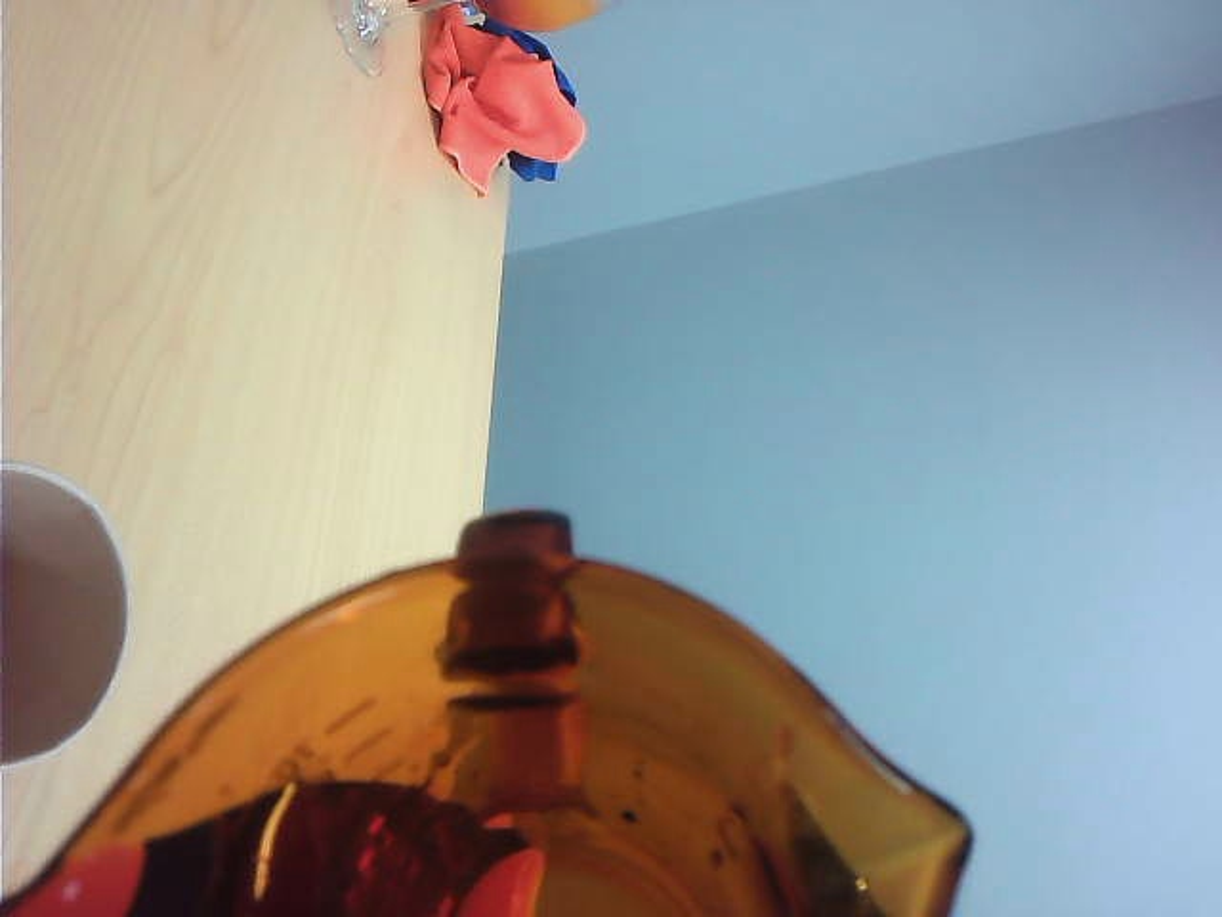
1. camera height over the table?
11.5 inches
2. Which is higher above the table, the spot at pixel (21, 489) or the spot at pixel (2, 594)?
the spot at pixel (21, 489)
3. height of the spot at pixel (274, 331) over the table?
0.0 inches
